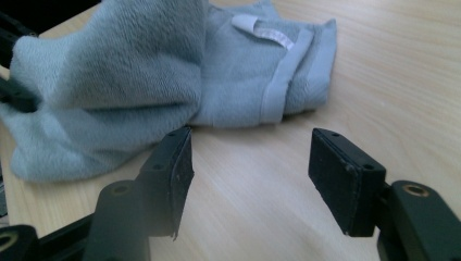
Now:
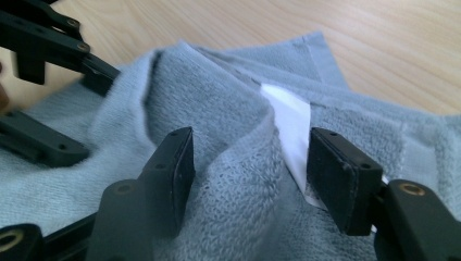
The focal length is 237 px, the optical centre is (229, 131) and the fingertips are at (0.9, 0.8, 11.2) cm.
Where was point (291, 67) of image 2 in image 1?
[252, 13]
